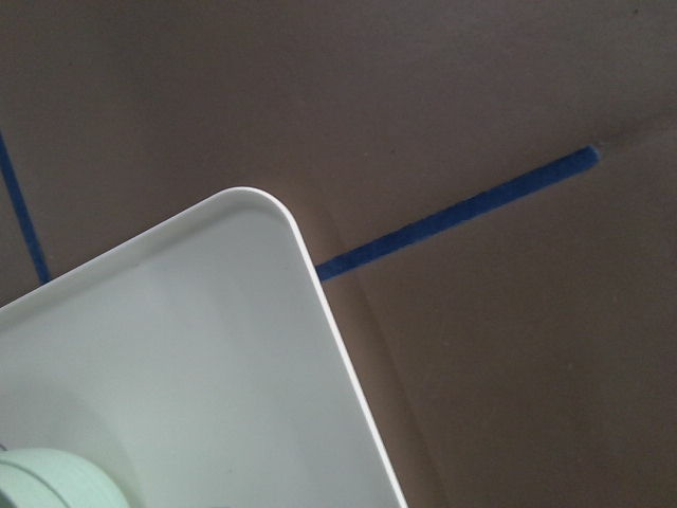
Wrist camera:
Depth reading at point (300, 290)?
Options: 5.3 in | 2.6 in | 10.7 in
10.7 in
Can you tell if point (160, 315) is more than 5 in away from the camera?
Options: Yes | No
Yes
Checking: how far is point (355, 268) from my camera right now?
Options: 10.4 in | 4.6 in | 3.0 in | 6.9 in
10.4 in
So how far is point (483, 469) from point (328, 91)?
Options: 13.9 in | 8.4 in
8.4 in
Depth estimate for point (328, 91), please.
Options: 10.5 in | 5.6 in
10.5 in
